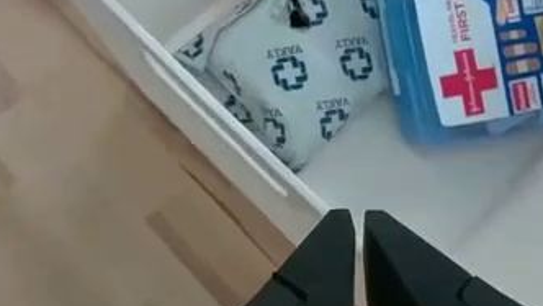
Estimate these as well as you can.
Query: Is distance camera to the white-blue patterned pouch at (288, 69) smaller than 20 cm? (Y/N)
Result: N
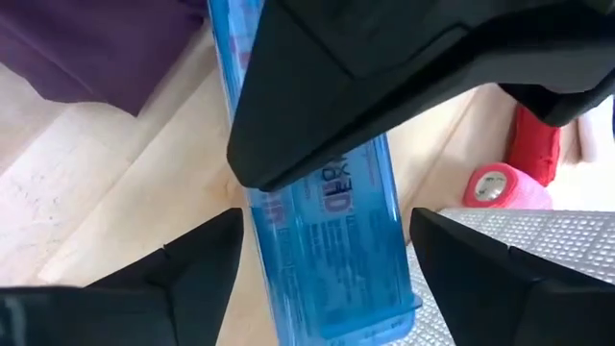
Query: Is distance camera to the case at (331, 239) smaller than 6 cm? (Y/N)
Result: N
